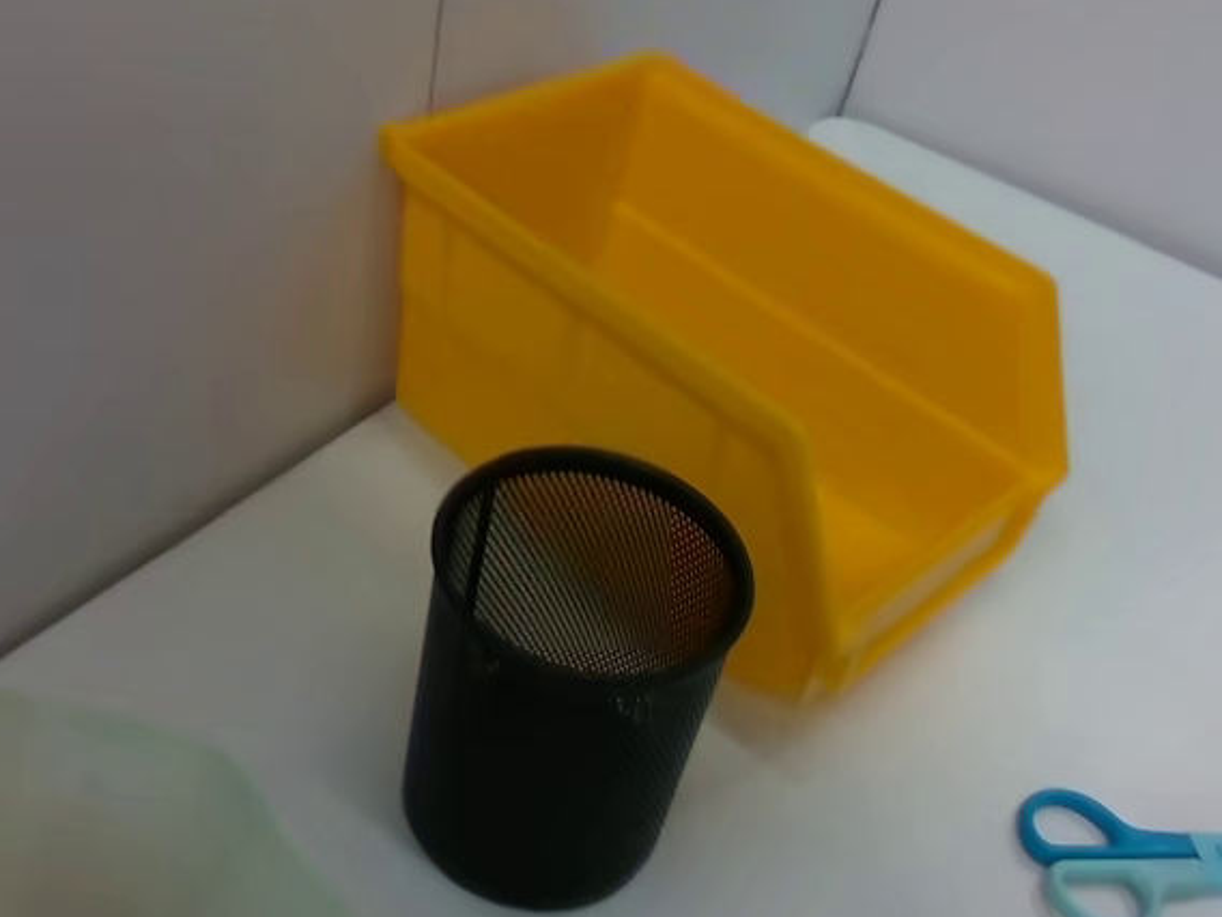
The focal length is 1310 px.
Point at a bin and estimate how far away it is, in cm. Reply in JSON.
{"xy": [706, 373], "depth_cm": 37.5}
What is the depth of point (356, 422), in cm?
52.2
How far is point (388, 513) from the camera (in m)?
0.483
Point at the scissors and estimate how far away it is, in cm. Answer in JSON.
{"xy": [1115, 862], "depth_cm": 40.8}
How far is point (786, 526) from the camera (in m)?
0.379
